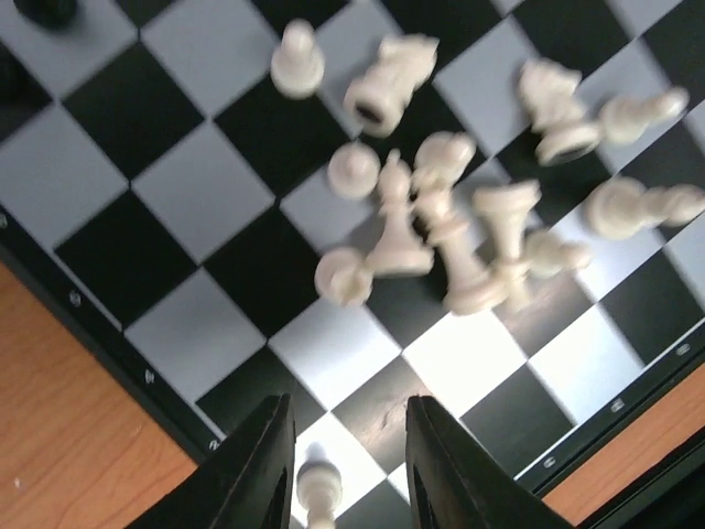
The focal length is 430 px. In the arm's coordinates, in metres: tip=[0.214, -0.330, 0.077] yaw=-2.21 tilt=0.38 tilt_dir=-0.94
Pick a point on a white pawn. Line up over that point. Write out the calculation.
White pawn: pixel (297, 60)
Spot straight below the gripper: (334, 359)
Gap right in the image ≈ -0.010 m
Gap up in the image ≈ 0.089 m
Image right, in the arm's axes = (cos(yaw), sin(yaw)) = (cos(-2.21), sin(-2.21)) = (-0.597, -0.803)
Image up, in the arm's axes = (-sin(yaw), cos(yaw)) = (0.803, -0.597)
Move = gap right · image right + gap up · image up = -0.010 · (-0.597, -0.803) + 0.089 · (0.803, -0.597) = (0.077, -0.045) m
Goal = tip + move = (0.214, -0.330) + (0.077, -0.045) = (0.291, -0.375) m
Distance to move = √(0.077² + (-0.045)²) = 0.089 m
Already lined up (within 0.02 m)? 0.089 ≥ 0.02, so no
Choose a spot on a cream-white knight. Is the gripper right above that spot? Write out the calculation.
Cream-white knight: pixel (378, 98)
Spot straight below the gripper: (334, 359)
Gap right in the image ≈ 0.012 m
Gap up in the image ≈ 0.080 m
Image right, in the arm's axes = (cos(yaw), sin(yaw)) = (cos(-2.21), sin(-2.21)) = (-0.597, -0.803)
Image up, in the arm's axes = (-sin(yaw), cos(yaw)) = (0.803, -0.597)
Move = gap right · image right + gap up · image up = 0.012 · (-0.597, -0.803) + 0.080 · (0.803, -0.597) = (0.057, -0.057) m
Goal = tip + move = (0.214, -0.330) + (0.057, -0.057) = (0.271, -0.387) m
Distance to move = √(0.057² + (-0.057)²) = 0.081 m
Lined up (within 0.02 m)? 0.081 ≥ 0.02, so no
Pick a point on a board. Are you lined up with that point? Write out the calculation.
Board: pixel (172, 214)
Spot straight below the gripper: (334, 359)
Gap right in the image ≈ -0.050 m
Gap up in the image ≈ 0.047 m
Image right, in the arm's axes = (cos(yaw), sin(yaw)) = (cos(-2.21), sin(-2.21)) = (-0.597, -0.803)
Image up, in the arm's axes = (-sin(yaw), cos(yaw)) = (0.803, -0.597)
Move = gap right · image right + gap up · image up = -0.050 · (-0.597, -0.803) + 0.047 · (0.803, -0.597) = (0.068, 0.012) m
Goal = tip + move = (0.214, -0.330) + (0.068, 0.012) = (0.282, -0.318) m
Distance to move = √(0.068² + 0.012²) = 0.069 m
Lined up (within 0.02 m)? 0.069 ≥ 0.02, so no
